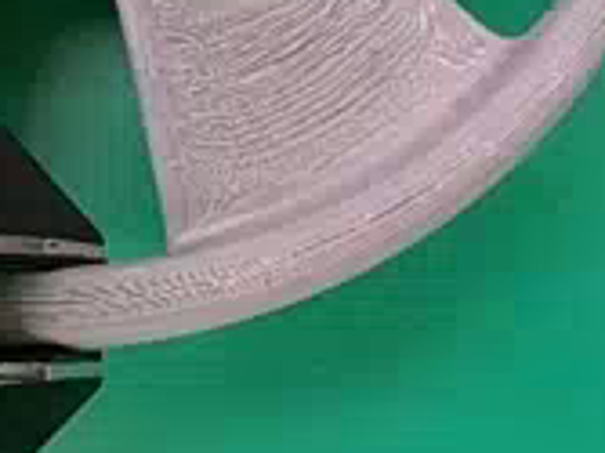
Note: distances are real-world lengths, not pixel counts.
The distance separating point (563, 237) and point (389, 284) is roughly 0.073 meters.
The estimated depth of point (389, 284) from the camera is 0.292 meters.
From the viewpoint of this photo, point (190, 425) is 0.282 meters away.
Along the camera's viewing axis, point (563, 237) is 0.300 meters out.
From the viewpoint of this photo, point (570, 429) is 0.294 meters away.
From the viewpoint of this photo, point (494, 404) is 0.292 meters away.
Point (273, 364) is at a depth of 0.287 meters.
